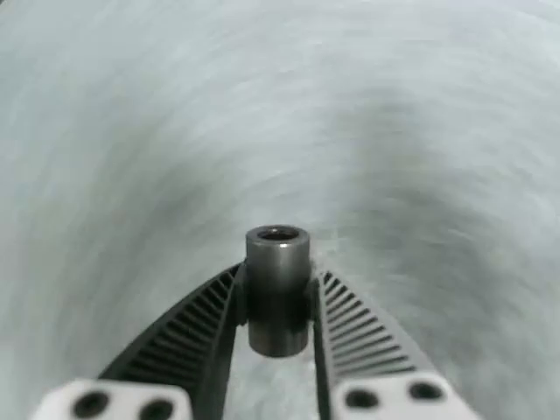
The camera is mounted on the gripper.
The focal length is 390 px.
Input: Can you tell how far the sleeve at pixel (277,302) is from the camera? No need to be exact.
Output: ~5 in
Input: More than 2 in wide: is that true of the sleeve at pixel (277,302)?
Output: Nope
